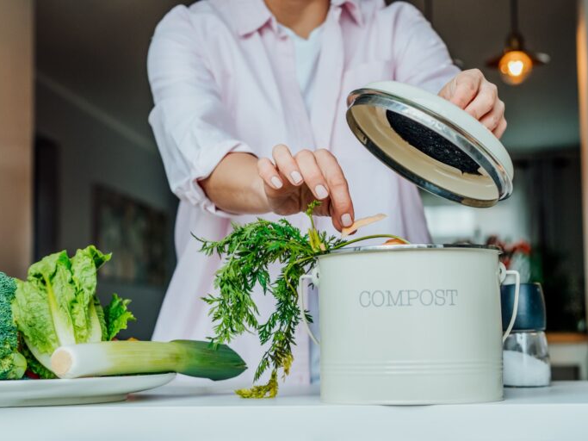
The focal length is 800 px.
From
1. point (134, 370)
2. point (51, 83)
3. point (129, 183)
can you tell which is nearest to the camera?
point (134, 370)

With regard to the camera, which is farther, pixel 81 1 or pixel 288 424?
pixel 81 1

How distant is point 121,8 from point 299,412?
13.8ft

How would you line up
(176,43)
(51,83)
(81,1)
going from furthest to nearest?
1. (51,83)
2. (81,1)
3. (176,43)

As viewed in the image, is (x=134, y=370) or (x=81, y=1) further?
(x=81, y=1)

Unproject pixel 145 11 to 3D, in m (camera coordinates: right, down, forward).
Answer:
(-0.86, -1.20, 4.58)

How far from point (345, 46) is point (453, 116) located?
2.69ft

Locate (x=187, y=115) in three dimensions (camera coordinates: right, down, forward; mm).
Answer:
(-161, -158, 1201)

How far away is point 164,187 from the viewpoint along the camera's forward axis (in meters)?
7.71

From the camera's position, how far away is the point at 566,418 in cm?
64

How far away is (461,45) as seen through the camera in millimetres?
5414

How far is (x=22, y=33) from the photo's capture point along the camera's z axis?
3.60m

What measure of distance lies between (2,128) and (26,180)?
286 mm

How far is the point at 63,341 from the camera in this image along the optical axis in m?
0.79

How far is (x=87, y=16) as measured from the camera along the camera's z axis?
4.61m

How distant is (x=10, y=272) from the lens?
338 centimetres

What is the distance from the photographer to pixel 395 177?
4.49 feet

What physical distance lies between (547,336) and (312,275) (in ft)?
11.0

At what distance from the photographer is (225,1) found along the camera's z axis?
147cm

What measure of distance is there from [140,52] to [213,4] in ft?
12.7

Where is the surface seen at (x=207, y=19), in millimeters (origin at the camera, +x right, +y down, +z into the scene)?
(-154, -356, 1408)

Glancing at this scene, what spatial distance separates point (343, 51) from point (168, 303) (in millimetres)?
548

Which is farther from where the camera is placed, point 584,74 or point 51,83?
point 51,83
